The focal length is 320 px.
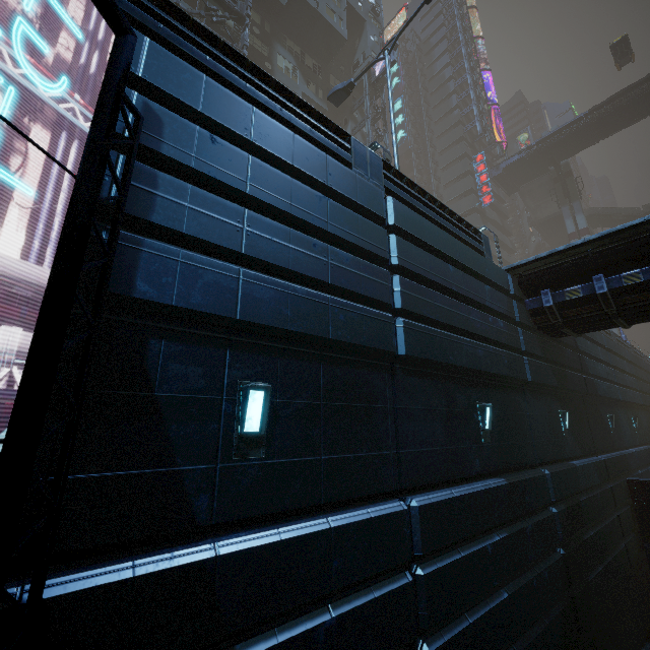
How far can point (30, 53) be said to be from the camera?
129 inches

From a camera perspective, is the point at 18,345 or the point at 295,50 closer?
the point at 18,345

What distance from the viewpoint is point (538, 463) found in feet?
31.5

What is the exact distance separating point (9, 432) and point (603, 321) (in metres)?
13.3

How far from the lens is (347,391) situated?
5191 mm

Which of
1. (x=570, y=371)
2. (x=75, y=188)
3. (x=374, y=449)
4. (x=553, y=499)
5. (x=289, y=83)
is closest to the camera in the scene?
(x=75, y=188)

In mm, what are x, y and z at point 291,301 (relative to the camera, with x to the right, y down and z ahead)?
(-471, -341, 4637)

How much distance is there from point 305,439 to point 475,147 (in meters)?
57.1

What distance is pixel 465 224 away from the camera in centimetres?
1030

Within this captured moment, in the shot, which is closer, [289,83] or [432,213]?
[432,213]

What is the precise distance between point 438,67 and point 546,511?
65.1 m

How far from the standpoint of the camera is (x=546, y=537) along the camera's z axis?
788 cm

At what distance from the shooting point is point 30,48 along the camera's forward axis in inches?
129

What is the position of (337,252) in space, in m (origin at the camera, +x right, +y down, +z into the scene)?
(0.22, -1.23, 5.52)

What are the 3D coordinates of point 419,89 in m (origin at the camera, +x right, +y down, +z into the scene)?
(14.93, -36.96, 51.09)

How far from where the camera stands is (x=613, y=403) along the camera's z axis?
54.2ft

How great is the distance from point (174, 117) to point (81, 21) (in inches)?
48.7

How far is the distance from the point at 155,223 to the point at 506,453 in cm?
887

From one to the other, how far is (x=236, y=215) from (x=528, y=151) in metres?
52.2

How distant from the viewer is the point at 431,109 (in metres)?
51.9

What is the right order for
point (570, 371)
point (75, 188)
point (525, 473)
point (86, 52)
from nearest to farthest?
point (75, 188)
point (86, 52)
point (525, 473)
point (570, 371)

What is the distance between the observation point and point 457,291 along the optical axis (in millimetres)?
7996

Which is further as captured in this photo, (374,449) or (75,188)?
(374,449)
